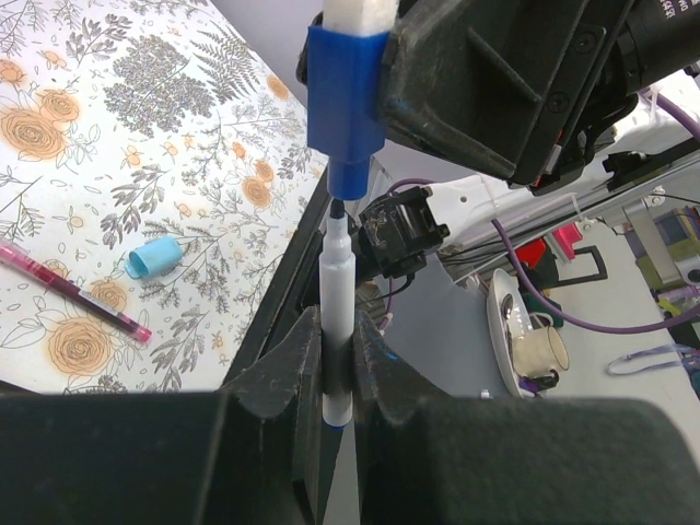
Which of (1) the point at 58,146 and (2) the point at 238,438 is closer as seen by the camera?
(2) the point at 238,438

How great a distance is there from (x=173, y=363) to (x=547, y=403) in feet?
1.13

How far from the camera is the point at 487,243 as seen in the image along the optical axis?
0.78 meters

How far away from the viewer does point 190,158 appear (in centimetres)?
44.0

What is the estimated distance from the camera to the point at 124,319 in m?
0.31

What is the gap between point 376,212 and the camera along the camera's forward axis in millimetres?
455

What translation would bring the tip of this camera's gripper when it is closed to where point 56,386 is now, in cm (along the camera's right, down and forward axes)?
(-18.2, 5.9, 12.3)

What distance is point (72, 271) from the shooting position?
0.31 metres

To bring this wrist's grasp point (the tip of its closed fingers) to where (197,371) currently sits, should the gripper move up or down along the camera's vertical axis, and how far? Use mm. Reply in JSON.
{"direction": "down", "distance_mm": 68}

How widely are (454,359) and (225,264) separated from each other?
432 millimetres

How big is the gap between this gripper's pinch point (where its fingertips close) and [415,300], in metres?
0.54

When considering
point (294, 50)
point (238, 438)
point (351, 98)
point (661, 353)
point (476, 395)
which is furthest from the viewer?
point (661, 353)

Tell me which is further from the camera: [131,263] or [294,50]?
[294,50]

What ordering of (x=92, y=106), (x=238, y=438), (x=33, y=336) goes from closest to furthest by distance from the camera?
(x=238, y=438)
(x=33, y=336)
(x=92, y=106)

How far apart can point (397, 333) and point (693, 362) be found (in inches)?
89.33

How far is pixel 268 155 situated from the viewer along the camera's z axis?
1.771 ft

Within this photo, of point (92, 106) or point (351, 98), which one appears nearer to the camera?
point (351, 98)

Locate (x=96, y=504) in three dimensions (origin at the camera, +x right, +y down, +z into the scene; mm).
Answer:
(-17, 16, 29)

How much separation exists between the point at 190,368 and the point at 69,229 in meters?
0.14

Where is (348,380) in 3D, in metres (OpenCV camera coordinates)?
(0.002, 0.033, 0.125)

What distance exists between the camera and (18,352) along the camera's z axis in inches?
10.42

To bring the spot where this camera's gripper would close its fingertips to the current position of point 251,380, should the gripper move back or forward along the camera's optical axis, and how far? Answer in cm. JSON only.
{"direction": "back", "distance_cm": 6.5}

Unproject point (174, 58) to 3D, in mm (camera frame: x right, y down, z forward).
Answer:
(-189, -235, 481)

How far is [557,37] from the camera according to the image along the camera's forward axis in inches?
4.88

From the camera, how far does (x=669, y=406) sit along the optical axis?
2002 mm

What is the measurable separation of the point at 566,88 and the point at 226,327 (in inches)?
12.97

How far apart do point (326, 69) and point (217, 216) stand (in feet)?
1.24
